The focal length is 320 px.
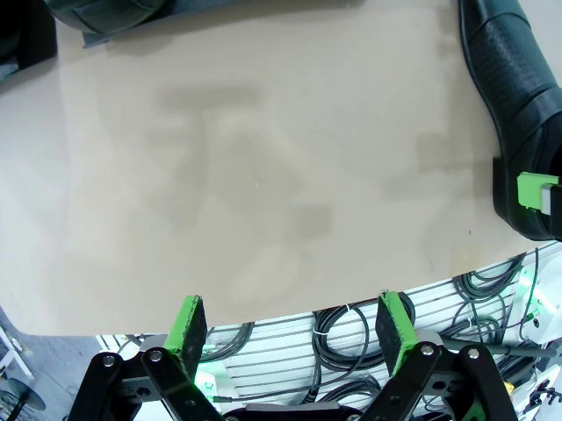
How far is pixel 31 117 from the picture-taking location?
22.8cm

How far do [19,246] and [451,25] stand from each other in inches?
19.66

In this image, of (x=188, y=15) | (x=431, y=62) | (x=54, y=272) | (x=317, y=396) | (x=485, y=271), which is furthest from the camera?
(x=317, y=396)

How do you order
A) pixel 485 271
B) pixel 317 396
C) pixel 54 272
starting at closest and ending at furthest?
pixel 54 272 → pixel 485 271 → pixel 317 396

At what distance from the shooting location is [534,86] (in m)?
0.177

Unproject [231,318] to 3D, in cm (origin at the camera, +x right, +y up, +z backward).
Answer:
(-5.1, -10.9, -31.1)

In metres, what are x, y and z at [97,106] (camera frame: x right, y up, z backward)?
(-0.159, 0.092, -0.233)

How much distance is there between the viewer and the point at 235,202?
0.885 feet

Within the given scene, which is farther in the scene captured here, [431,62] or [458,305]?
[458,305]

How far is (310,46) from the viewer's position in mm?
229

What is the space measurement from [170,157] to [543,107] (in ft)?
1.003

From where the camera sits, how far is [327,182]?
0.880ft

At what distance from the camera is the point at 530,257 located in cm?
48.7

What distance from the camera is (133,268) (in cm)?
28.6

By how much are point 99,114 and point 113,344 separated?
438 mm

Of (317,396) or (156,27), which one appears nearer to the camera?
(156,27)

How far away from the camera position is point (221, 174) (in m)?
0.261

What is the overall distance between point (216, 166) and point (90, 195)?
0.126 metres

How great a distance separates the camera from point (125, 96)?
23.2 centimetres

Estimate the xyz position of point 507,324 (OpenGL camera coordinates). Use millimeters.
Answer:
(492, -243, -532)

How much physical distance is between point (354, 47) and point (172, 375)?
0.829 ft

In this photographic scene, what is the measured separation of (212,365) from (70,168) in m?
0.407

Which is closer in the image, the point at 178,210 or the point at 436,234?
the point at 178,210
